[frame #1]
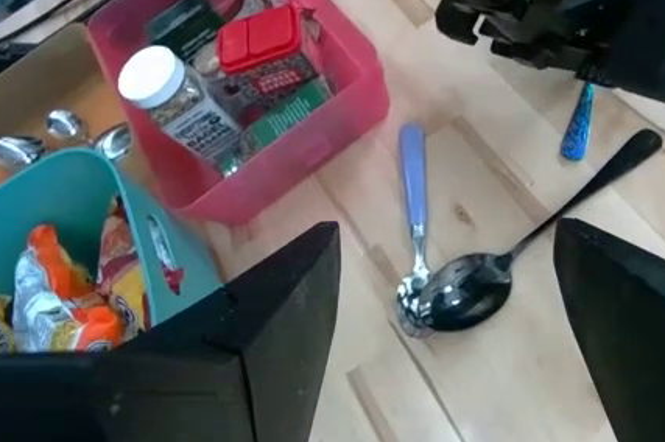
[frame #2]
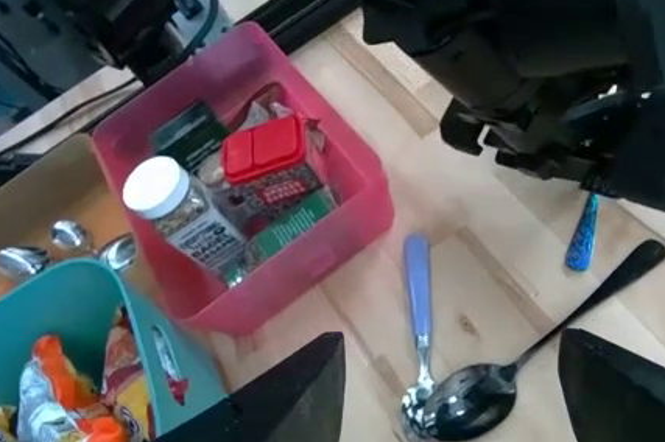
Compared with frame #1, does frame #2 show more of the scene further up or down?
up

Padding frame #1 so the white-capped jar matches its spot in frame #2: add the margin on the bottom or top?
top

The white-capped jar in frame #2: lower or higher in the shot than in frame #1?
lower

